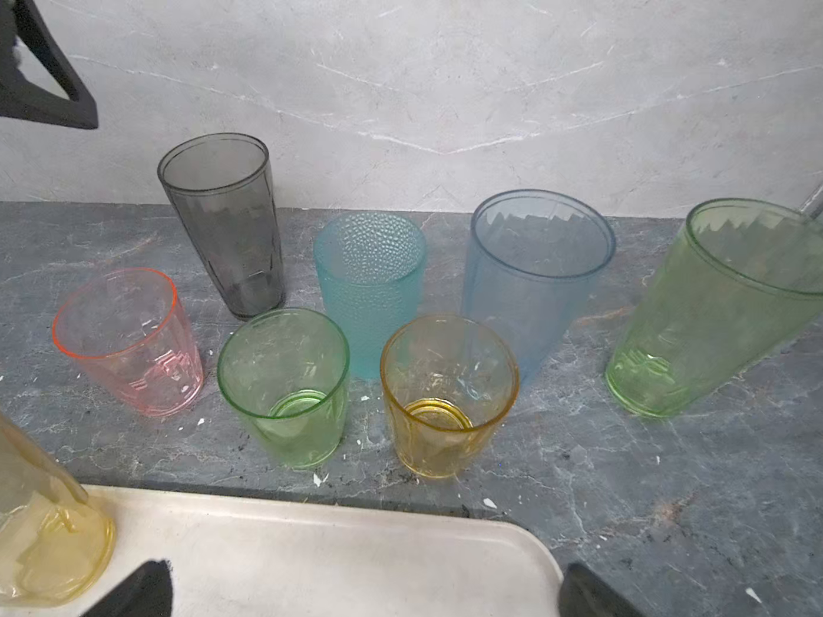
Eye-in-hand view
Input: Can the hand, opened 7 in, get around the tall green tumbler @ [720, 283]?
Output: yes
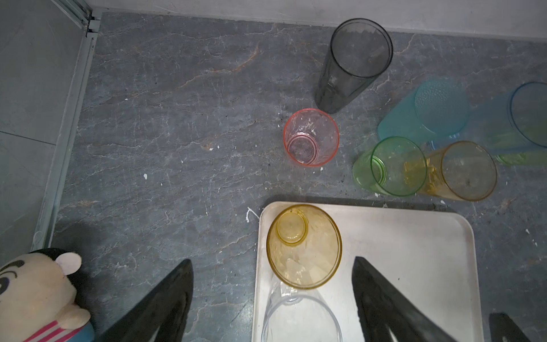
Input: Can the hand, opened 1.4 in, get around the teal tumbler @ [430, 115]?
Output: no
